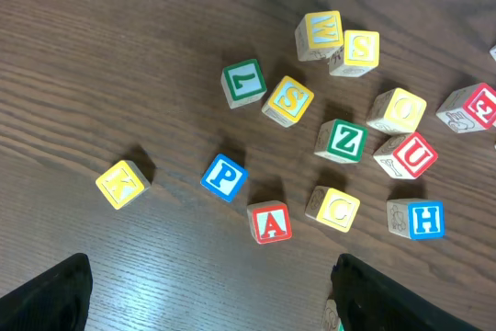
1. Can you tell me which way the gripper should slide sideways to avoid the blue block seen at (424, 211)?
left
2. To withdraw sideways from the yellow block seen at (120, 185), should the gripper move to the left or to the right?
right
